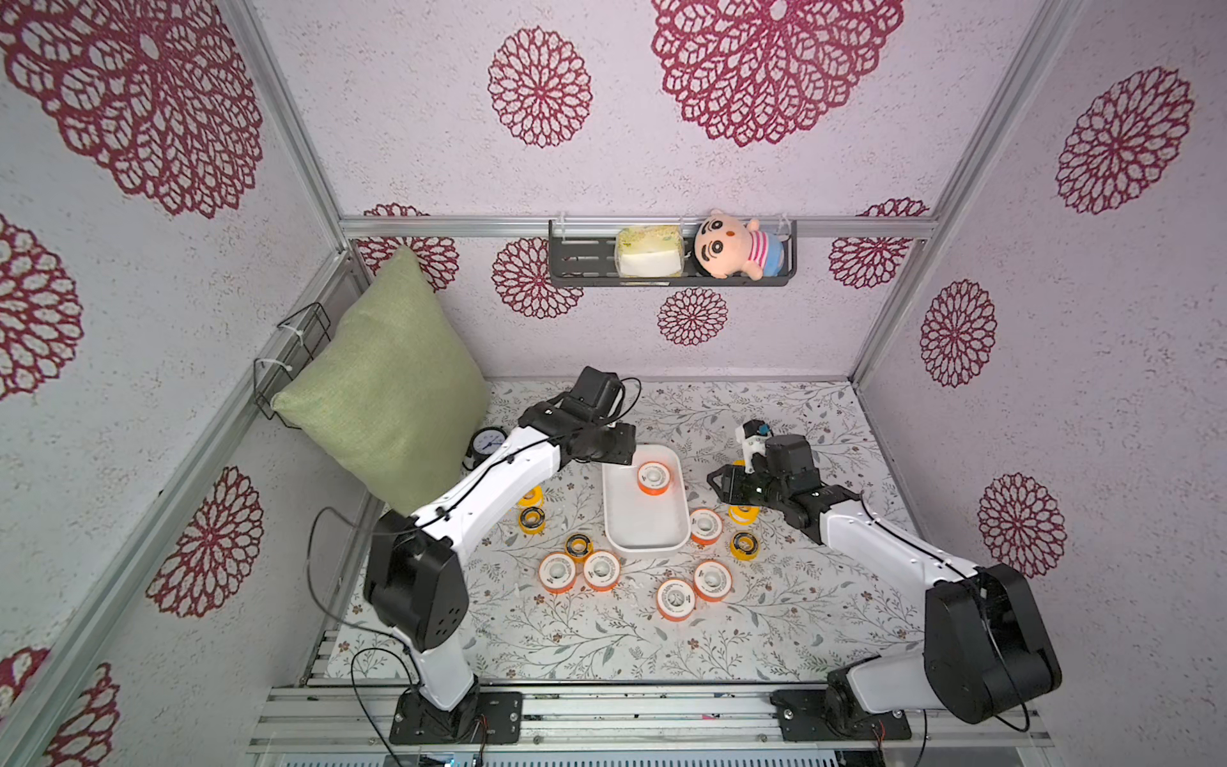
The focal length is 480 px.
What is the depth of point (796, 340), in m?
1.211
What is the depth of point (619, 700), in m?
0.784
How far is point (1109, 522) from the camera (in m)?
0.653
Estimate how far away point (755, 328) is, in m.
1.184
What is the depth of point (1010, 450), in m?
0.809
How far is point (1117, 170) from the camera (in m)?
0.638
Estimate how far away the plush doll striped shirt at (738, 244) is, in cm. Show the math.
Physical size ≈ 17.4 cm
Edge pixels: (693, 242), (784, 246)
Size in the image = √((784 − 693)² + (246 − 242)²) = 91 px
Distance = focal length × physical size / size in the image = 480 × 17.4 / 91 = 91.8 cm
